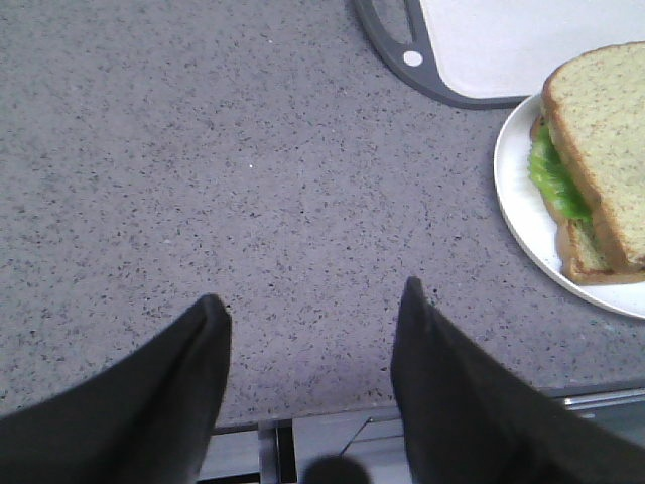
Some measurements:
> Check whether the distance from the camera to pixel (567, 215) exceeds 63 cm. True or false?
false
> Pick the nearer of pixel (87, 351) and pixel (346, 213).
pixel (87, 351)
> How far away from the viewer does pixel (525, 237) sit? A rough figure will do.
32 cm
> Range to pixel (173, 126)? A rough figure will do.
36 cm
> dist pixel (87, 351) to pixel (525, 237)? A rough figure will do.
28 cm
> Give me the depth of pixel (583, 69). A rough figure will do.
32 cm
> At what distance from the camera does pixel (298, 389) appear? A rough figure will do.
28 cm
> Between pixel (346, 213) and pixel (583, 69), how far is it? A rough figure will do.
18 cm
